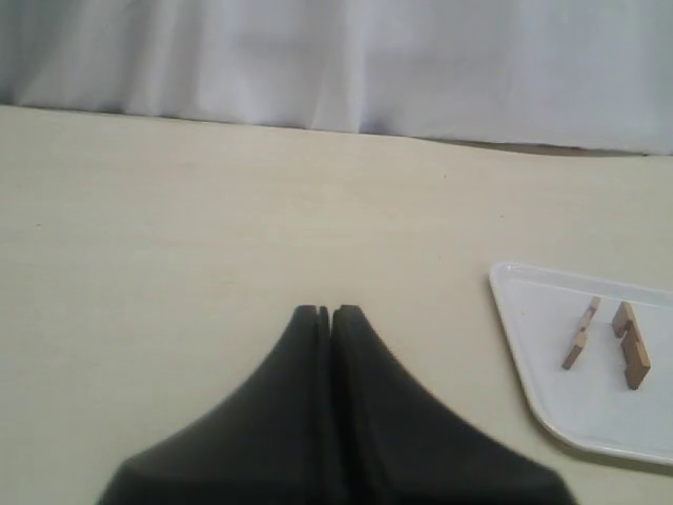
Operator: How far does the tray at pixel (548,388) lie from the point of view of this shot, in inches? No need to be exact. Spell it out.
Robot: fifteen inches
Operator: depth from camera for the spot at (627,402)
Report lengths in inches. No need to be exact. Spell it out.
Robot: fifteen inches
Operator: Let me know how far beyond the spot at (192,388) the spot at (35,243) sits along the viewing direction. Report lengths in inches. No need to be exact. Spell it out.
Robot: four inches
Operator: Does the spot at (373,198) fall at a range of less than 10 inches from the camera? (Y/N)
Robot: N
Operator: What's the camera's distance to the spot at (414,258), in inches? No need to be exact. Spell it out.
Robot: nineteen inches
